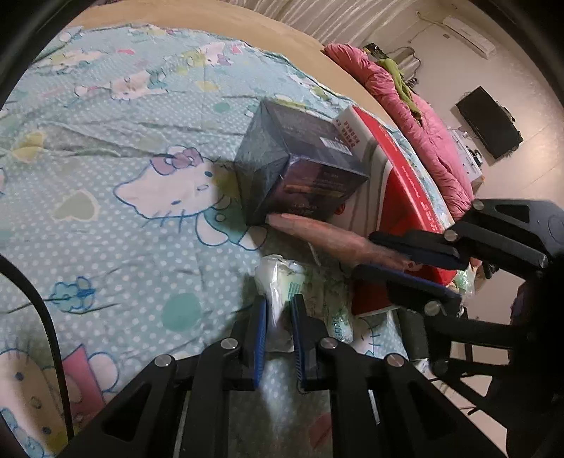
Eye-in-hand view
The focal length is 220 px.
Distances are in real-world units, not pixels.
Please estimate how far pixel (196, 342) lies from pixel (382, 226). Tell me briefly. distance from pixel (196, 342) to pixel (382, 226) is roughly 14.7 cm
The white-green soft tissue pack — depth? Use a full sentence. Measured from the camera, the white-green soft tissue pack is 12.1 cm away.
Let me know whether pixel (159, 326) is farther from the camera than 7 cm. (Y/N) Y
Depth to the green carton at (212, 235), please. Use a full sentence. I can't answer that: there isn't a green carton in the photo.
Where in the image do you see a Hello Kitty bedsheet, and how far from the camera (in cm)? (123, 197), 10.9 cm
